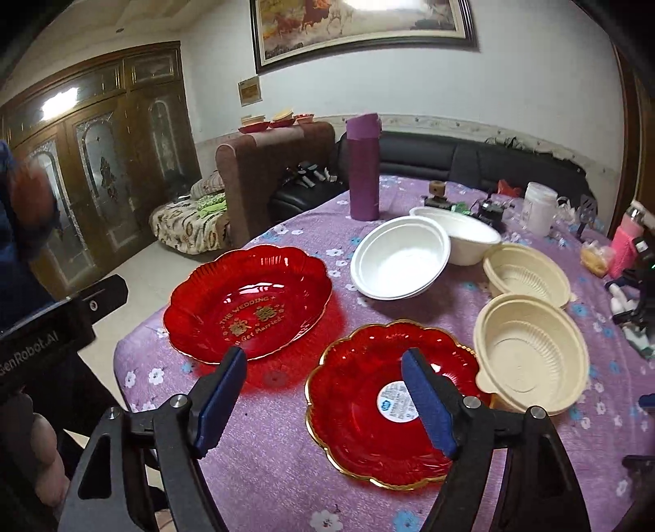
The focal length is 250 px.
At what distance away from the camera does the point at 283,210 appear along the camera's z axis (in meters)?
1.453

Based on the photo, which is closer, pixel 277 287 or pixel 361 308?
pixel 361 308

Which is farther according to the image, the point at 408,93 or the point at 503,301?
the point at 408,93

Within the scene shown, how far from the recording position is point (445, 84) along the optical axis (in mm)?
1156

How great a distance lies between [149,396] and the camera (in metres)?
0.208

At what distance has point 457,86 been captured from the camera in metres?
1.118

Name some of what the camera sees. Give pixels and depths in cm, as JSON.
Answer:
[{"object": "table", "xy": [262, 471], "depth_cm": 15.6}, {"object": "wedding plate", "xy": [250, 303], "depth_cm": 33.0}, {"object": "purple flask", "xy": [363, 168], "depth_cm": 45.3}, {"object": "sticker", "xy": [385, 409], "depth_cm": 20.0}]

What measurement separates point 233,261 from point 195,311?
0.095 m

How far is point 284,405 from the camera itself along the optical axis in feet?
0.694

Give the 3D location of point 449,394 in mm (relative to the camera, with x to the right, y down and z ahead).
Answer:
(45, 40, 76)

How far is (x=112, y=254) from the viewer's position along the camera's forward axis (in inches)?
84.73

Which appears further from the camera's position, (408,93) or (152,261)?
(152,261)

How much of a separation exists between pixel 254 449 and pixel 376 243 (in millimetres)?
298

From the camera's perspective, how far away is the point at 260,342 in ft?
0.904

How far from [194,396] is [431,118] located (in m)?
1.930

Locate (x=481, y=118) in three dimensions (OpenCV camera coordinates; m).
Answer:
(1.055, -1.101, 1.162)

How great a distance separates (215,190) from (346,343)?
2.297 meters

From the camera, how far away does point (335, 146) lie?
1696 millimetres
